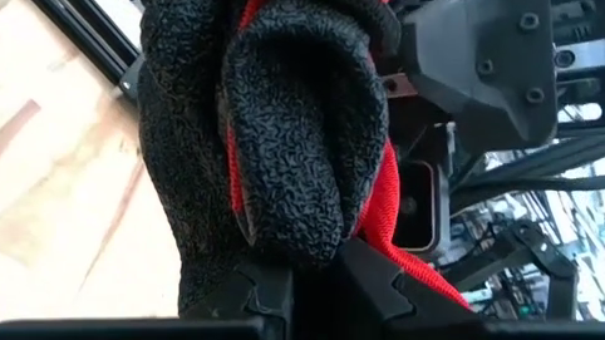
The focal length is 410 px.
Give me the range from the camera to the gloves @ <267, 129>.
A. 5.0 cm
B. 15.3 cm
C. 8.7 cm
C. 8.7 cm
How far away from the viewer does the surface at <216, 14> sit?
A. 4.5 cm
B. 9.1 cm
B. 9.1 cm
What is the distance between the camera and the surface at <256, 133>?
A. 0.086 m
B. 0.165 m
A. 0.086 m
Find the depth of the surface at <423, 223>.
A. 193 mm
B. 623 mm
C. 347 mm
A. 193 mm
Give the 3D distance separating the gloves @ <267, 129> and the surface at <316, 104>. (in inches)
0.5 in
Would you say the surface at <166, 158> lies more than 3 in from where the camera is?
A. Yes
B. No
A. Yes
